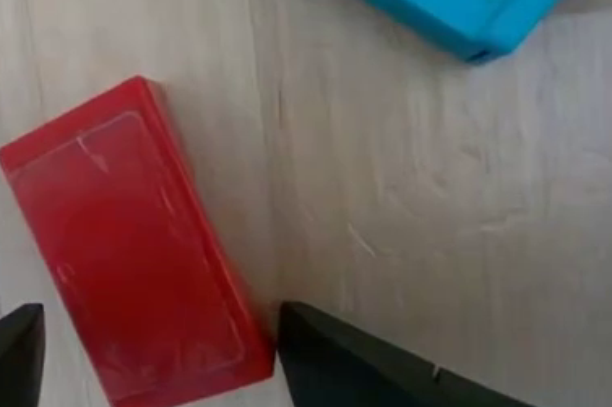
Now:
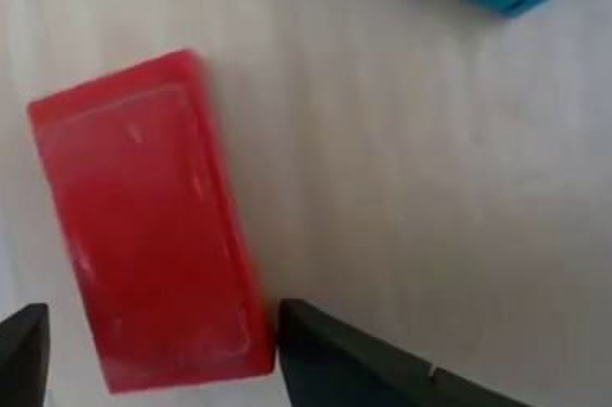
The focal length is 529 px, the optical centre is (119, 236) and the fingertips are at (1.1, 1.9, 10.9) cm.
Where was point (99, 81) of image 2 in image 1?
[59, 120]
